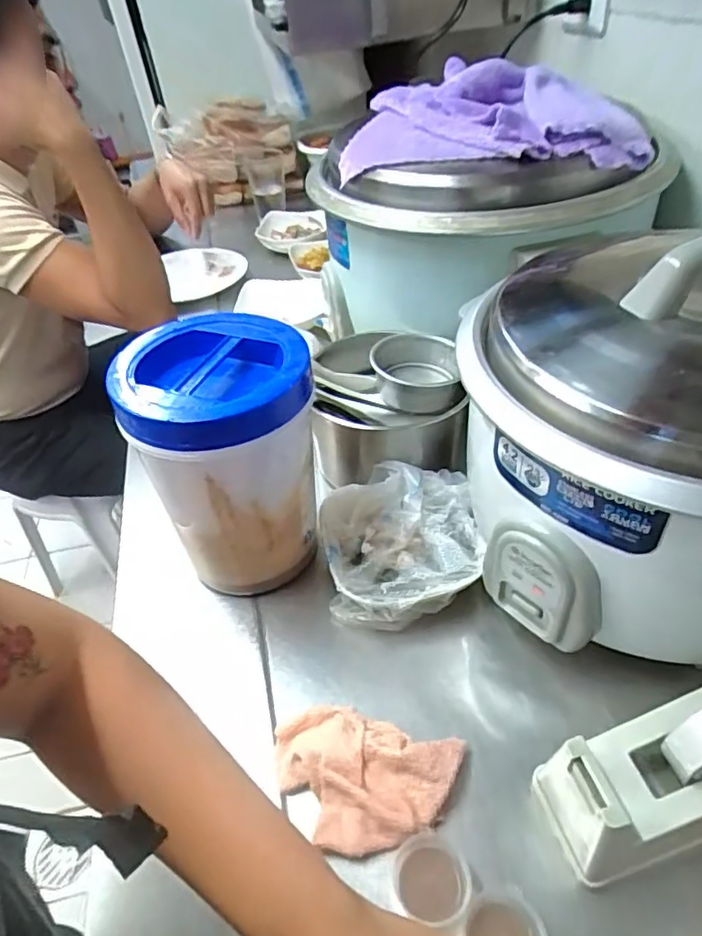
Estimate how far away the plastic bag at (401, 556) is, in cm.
58.7
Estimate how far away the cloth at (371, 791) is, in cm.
44.5
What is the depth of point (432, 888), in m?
0.379
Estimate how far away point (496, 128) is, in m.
0.627
